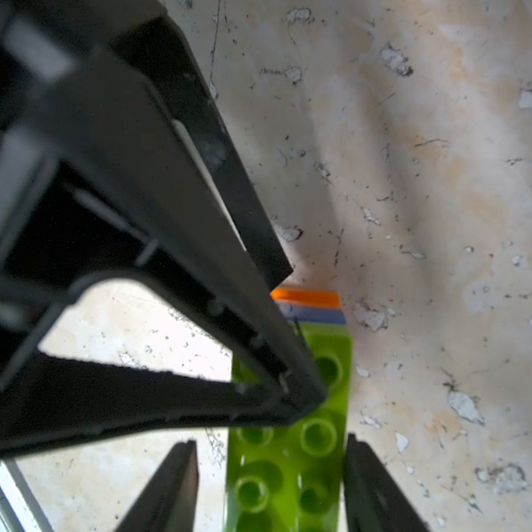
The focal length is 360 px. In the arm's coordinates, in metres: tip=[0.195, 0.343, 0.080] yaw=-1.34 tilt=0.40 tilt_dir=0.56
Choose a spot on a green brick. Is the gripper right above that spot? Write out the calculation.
Green brick: at (284, 490)
Spot straight below the gripper: (257, 463)
Gap right in the picture ~ 0.008 m
Gap up in the picture ~ -0.003 m
Picture right, in the arm's axes = (cos(yaw), sin(yaw)) = (cos(-1.34), sin(-1.34)) = (0.229, -0.973)
Picture up, in the arm's axes = (-sin(yaw), cos(yaw)) = (0.973, 0.229)
Move = gap right * picture right + gap up * picture up = 0.008 * (0.229, -0.973) + (-0.003) * (0.973, 0.229) = (-0.001, -0.008) m
Goal = tip + move = (0.195, 0.343) + (-0.001, -0.008) = (0.194, 0.335) m
Length of the move = sqrt((-0.001)**2 + (-0.008)**2) = 0.008 m
Lined up (within 0.02 m)? 0.008 < 0.02, so yes
